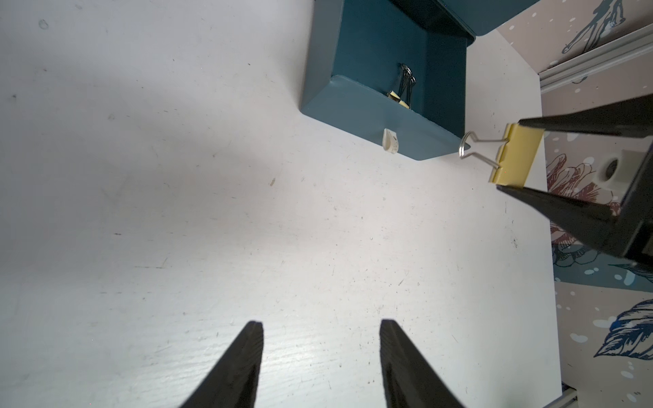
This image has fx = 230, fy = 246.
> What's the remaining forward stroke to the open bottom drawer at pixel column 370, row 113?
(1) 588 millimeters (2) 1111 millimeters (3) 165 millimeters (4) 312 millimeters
3
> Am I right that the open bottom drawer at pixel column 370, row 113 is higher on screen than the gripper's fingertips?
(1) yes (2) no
1
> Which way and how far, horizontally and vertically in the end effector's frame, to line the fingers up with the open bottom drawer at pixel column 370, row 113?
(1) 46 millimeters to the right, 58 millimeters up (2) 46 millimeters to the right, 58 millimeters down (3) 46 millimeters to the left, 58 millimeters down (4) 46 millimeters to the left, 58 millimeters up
1
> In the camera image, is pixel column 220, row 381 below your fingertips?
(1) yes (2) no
1
